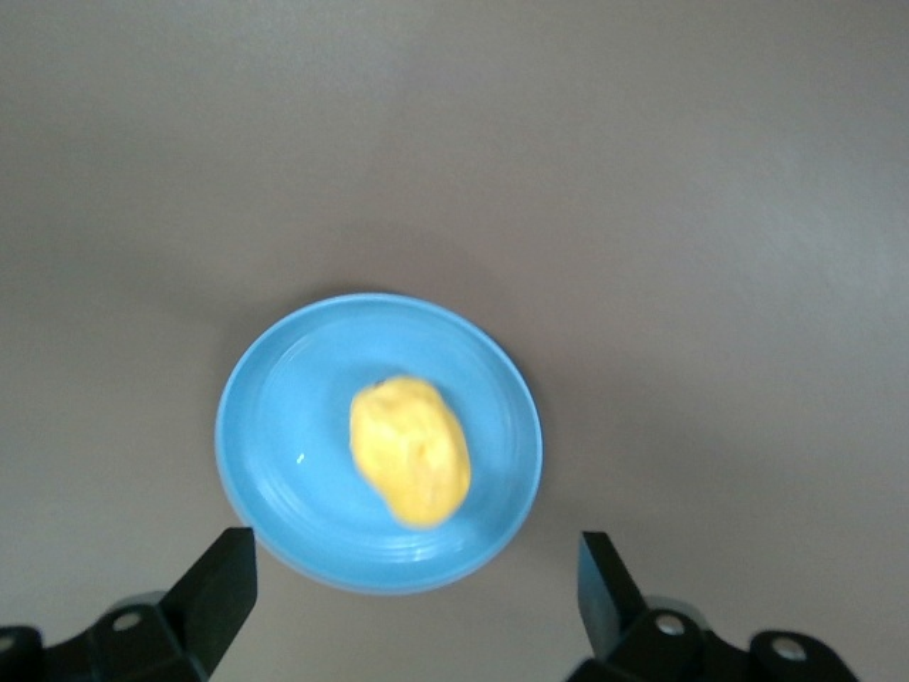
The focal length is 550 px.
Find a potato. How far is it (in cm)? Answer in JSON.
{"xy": [411, 448], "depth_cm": 29.3}
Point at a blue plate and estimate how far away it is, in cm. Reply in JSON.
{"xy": [270, 426], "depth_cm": 34.5}
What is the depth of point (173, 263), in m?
0.33
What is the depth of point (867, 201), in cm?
31.0
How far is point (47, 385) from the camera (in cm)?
35.1
